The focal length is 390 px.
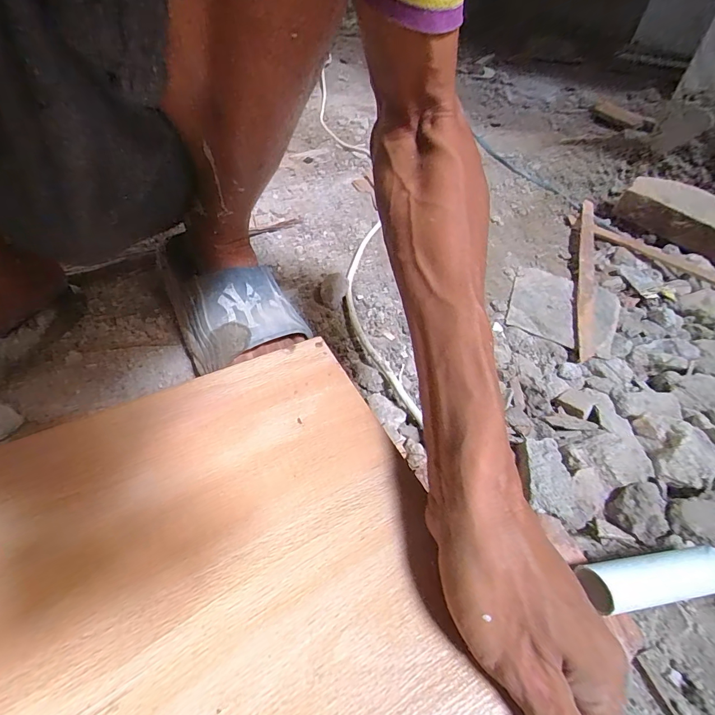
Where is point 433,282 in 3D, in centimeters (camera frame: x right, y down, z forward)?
(4.8, -4.8, 25.1)

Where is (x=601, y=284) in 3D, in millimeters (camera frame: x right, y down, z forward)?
(398, -118, 642)

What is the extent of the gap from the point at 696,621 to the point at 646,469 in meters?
0.13

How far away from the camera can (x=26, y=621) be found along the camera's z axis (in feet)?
0.63

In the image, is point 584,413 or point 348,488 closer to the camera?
point 348,488

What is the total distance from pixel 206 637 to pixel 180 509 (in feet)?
0.22

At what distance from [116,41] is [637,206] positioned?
2.802ft

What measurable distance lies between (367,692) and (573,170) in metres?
0.98

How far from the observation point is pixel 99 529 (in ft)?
0.73

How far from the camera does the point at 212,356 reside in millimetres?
389

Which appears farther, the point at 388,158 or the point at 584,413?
the point at 584,413

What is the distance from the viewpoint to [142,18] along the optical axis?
0.16 meters

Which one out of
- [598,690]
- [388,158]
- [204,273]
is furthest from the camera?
[204,273]

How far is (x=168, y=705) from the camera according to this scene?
175 millimetres

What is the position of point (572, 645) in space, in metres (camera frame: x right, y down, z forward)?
(0.091, 0.123, 0.168)

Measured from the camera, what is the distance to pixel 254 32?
0.552 feet

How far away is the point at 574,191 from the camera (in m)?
0.80

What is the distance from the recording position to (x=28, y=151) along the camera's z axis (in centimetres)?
22.2

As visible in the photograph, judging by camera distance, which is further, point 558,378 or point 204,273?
point 558,378

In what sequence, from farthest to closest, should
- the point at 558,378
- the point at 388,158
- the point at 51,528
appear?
the point at 558,378 → the point at 388,158 → the point at 51,528

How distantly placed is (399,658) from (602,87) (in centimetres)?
177.7

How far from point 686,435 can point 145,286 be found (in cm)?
65.4

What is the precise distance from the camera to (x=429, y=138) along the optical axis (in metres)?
0.28
